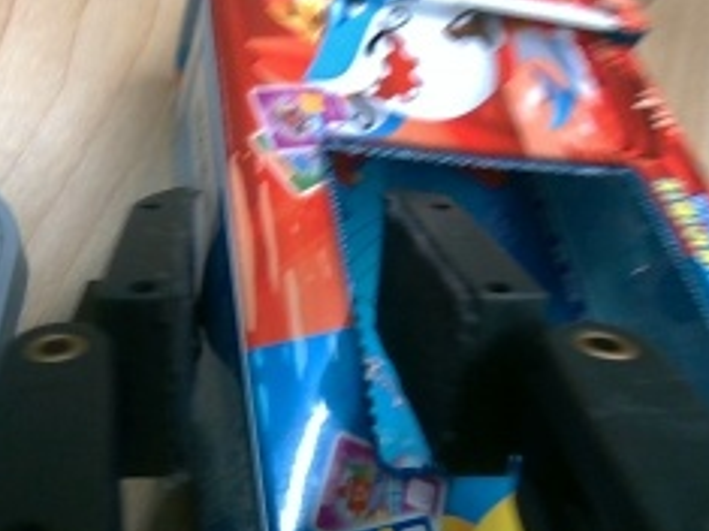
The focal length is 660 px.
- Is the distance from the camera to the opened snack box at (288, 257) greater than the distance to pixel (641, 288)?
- no
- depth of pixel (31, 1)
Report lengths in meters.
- About 0.146 m from the camera.
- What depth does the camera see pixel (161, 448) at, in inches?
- That's 2.8 in.
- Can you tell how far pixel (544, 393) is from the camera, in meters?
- 0.070 m, roughly.
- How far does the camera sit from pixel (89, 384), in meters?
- Its depth is about 0.059 m.
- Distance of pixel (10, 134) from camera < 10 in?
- yes
